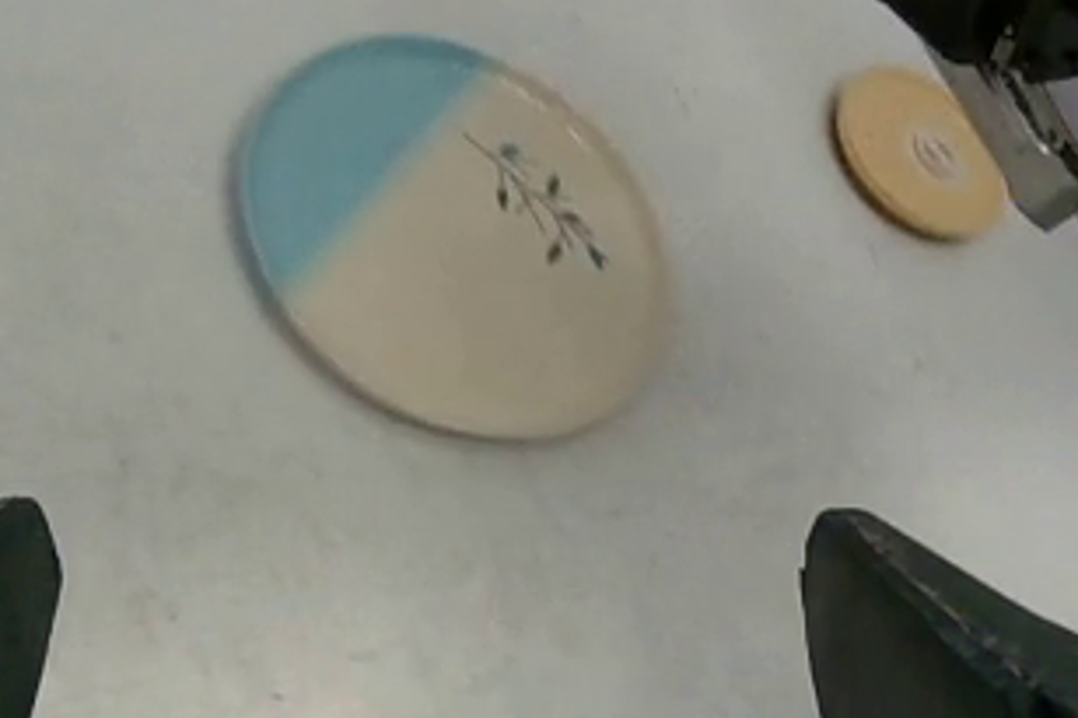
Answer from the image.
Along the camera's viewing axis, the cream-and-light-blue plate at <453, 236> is 61.4 centimetres out.
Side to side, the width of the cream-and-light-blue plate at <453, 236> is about 20.5 centimetres.
